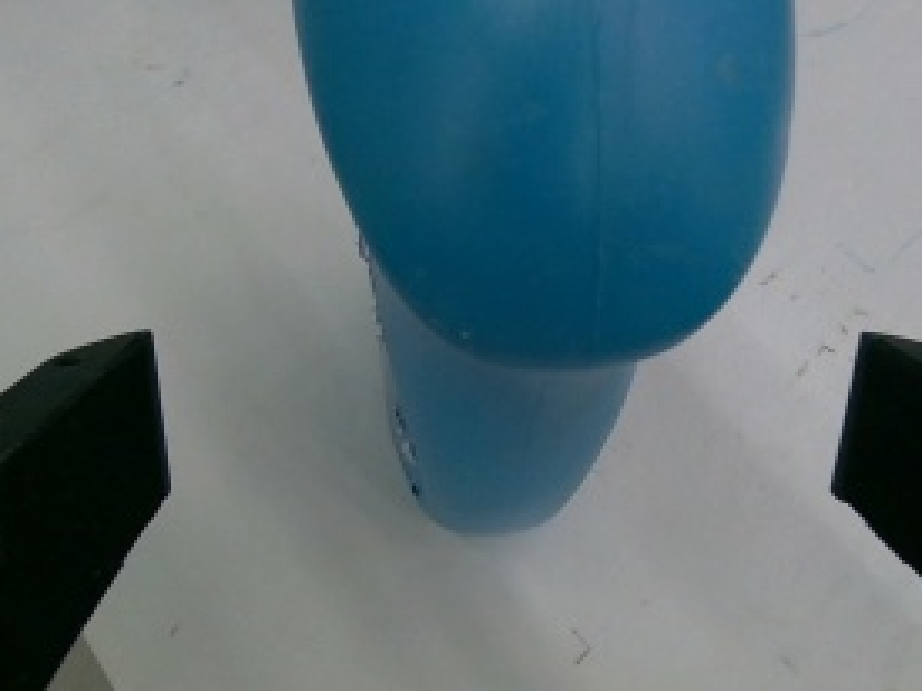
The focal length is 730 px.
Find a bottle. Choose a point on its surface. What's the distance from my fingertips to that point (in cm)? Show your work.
Where the fingertips would meet: at (489, 360), depth ≈ 11.2 cm
Bottle: at (544, 202), depth ≈ 6.7 cm
Forward = object depth - fingertip depth = 6.7 - 11.2 = -4.5 cm
Right of the fingertips ≈ 0.2 cm
Down from the fingertips ≈ -1.7 cm
Total distance = √(forward² + right² + down²) = √((-4.5)² + 0.2² + (-1.7)²) = 4.8 cm
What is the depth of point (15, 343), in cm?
23.1
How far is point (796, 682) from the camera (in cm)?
18.7
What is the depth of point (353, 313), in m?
0.232
